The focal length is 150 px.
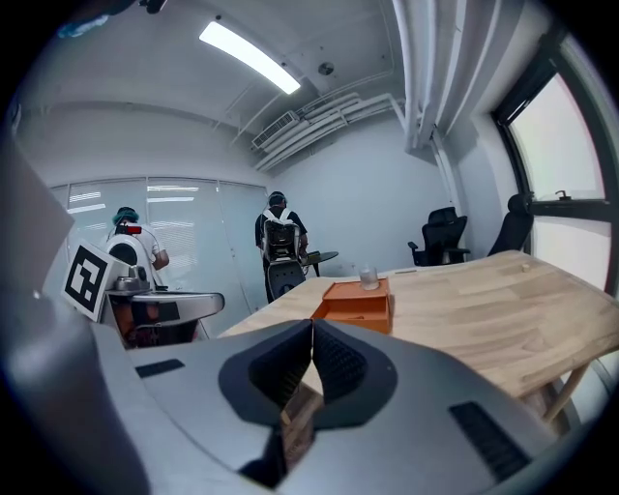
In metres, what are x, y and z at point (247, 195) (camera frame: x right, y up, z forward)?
(-1.222, 0.969, 2.549)

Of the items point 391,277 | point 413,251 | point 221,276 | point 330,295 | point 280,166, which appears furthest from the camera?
point 280,166

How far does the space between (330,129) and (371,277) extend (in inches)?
99.31

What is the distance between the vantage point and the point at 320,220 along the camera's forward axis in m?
2.711

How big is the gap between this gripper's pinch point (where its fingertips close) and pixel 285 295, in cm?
82.7

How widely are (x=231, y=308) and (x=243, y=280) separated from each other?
19.11 inches

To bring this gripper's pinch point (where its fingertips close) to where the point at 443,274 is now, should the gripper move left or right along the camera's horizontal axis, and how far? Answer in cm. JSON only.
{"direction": "right", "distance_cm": 62.6}

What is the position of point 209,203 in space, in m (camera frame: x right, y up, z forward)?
(-1.591, 0.676, 1.953)

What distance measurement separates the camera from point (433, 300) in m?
0.408

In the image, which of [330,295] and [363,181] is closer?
[330,295]

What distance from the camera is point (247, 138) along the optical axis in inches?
99.72

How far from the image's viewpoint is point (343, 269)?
2661 mm

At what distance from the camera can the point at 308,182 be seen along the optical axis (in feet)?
8.864

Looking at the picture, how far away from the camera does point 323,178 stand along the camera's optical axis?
2530mm

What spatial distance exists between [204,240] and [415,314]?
2.409 m

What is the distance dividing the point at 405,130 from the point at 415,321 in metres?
2.075

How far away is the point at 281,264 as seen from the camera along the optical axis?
4.175 feet

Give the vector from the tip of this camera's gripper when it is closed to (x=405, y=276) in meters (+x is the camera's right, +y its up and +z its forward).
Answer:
(0.488, -0.101, 0.560)

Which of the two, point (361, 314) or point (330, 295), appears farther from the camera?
point (330, 295)

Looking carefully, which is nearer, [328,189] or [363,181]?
[363,181]

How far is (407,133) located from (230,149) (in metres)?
2.888

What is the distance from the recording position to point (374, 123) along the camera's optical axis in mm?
1883

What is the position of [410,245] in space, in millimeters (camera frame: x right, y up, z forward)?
(1288, 24, 1696)

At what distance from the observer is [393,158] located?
1.888 m

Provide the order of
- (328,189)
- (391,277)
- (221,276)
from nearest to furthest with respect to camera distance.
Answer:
(391,277) → (221,276) → (328,189)

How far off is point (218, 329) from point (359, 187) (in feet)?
10.243

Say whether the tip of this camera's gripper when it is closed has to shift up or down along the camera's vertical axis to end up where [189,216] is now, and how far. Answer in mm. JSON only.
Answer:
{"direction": "up", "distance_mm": 490}
